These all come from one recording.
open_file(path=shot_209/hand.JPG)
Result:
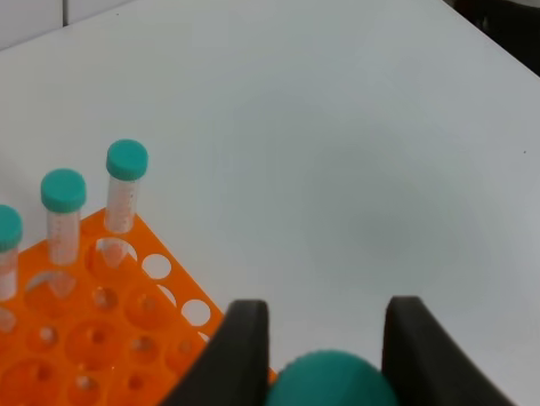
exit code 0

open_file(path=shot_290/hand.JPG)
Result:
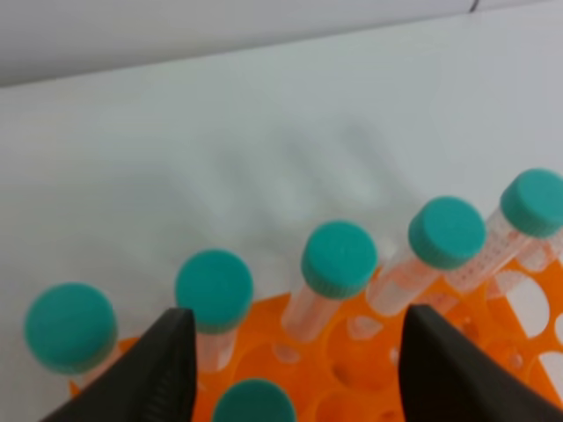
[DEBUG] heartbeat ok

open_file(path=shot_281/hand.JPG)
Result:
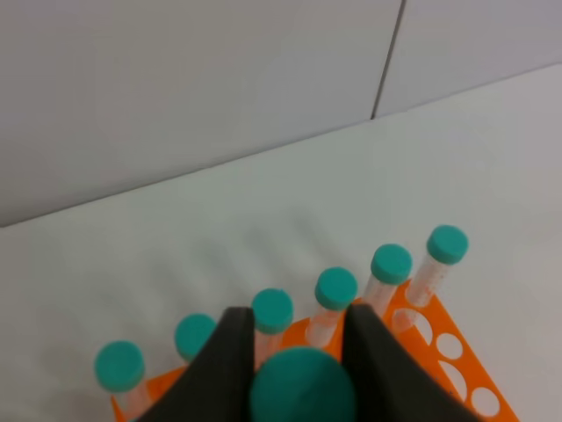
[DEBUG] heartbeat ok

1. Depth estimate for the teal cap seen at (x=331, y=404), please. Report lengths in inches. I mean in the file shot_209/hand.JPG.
Around 3.7 inches
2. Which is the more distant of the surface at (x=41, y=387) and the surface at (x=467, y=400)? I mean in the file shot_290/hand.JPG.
The surface at (x=41, y=387)
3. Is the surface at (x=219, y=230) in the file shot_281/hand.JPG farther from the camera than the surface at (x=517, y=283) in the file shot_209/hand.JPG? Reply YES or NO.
NO
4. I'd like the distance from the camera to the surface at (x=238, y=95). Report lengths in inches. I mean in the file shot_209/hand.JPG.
Around 19.5 inches
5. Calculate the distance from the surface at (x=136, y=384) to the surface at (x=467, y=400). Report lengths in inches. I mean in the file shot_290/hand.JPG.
Around 2.1 inches
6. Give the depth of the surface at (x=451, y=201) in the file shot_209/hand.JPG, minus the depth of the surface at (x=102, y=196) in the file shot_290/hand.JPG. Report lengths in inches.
6.4 inches
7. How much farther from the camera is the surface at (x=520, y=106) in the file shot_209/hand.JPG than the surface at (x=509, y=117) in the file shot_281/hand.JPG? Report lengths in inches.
3.0 inches
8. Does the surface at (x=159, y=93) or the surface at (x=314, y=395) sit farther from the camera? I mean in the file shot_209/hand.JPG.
The surface at (x=159, y=93)
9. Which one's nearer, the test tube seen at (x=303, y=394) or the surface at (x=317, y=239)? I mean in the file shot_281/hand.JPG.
The test tube seen at (x=303, y=394)
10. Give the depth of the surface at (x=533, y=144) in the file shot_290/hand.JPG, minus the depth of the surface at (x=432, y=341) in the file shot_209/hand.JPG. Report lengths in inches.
10.4 inches
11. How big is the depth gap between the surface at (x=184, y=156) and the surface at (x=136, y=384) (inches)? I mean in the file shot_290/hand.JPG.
Around 9.8 inches
